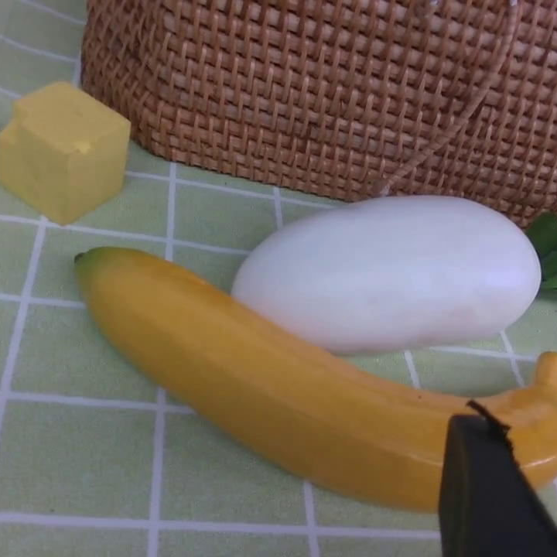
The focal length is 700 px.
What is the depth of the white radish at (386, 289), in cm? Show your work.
Real span ≈ 5.9 cm
Edges: (376, 199), (393, 350)
Span in pixels = √((393 - 376)² + (350 - 199)²) = 152 px
Depth = focal length · real span / span in pixels = 700 · 5.9 / 152 = 27.2 cm
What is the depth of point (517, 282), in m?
0.262
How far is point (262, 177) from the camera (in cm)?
33.2
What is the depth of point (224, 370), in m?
0.218
